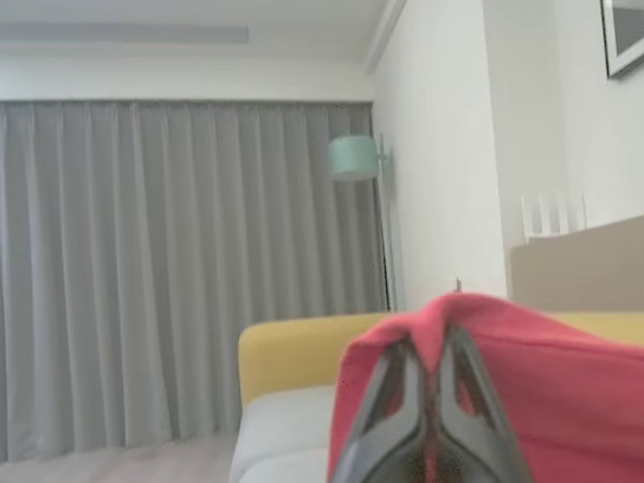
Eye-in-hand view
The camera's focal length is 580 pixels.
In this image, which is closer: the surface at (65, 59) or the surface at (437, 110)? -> The surface at (437, 110)
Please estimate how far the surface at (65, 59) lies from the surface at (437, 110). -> 2.45 metres
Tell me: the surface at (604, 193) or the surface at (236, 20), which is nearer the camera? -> The surface at (604, 193)
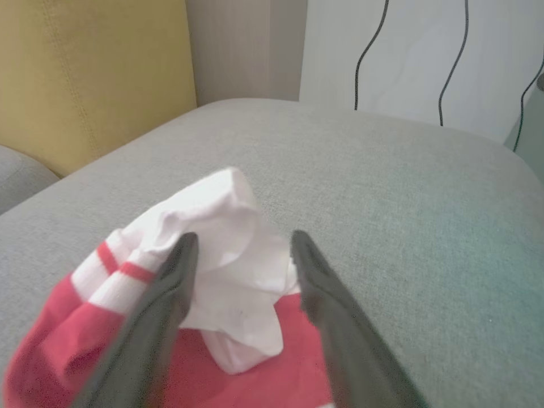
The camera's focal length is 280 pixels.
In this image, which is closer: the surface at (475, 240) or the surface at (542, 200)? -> The surface at (475, 240)
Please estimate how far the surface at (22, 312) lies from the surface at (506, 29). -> 0.91 metres
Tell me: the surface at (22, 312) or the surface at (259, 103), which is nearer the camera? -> The surface at (22, 312)
